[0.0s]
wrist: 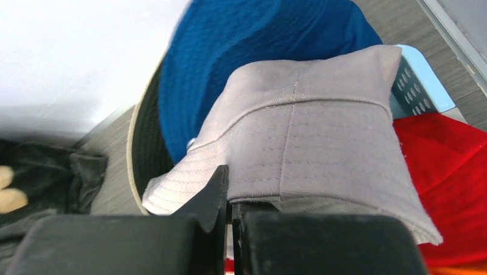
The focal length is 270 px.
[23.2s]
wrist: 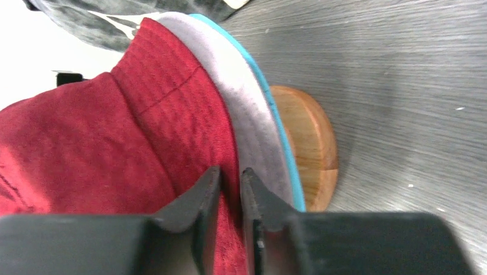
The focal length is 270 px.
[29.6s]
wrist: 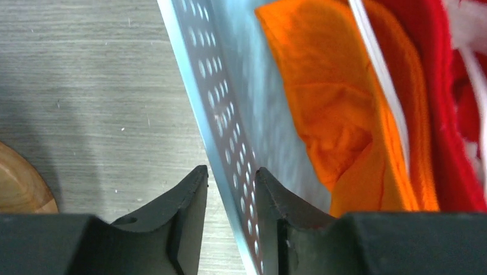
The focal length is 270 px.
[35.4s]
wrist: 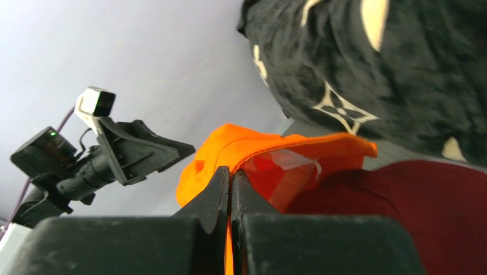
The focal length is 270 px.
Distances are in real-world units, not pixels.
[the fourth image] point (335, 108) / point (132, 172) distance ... 39 cm
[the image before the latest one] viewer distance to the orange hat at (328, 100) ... 16 cm
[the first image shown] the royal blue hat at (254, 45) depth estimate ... 19 cm
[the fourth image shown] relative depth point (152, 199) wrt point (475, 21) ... 59 cm
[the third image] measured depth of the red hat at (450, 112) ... 7 cm
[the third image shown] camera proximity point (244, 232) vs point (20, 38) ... point (244, 232)
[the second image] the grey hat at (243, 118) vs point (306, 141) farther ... point (306, 141)
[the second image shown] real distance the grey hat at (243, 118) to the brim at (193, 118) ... 3 cm
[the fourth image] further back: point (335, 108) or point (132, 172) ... point (335, 108)
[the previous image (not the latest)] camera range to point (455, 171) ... 7 cm
